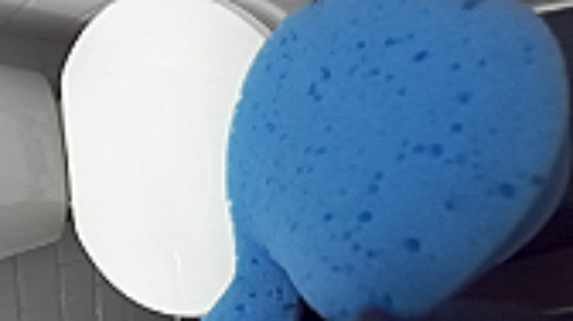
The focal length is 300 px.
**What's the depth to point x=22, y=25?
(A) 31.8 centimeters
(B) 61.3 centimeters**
(B) 61.3 centimeters

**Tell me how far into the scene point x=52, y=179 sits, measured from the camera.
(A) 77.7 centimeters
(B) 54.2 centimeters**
(B) 54.2 centimeters

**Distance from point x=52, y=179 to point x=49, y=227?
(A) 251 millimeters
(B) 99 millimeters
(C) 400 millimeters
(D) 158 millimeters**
(B) 99 millimeters

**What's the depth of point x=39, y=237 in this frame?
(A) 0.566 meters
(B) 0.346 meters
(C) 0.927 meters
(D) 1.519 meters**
(A) 0.566 meters

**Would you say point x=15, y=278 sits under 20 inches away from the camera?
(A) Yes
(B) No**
(B) No

